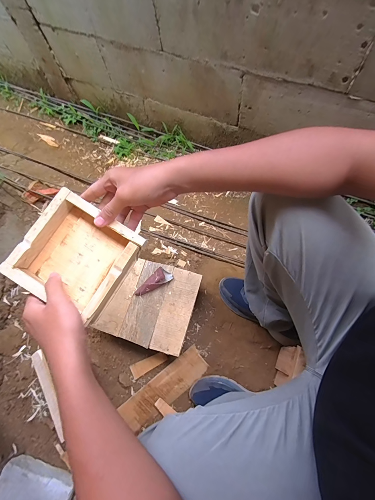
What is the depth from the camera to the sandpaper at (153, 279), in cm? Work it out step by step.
Opposite edges: (136, 295), (163, 268)
True size across the line of sight ≈ 11.5 cm
Apparent size = √((163 − 136)² + (295 − 268)²) = 38 px
Focal length ≈ 240 px
Depth = focal length × true size / apparent size = 240 × 11.5 / 38 = 72.6 cm
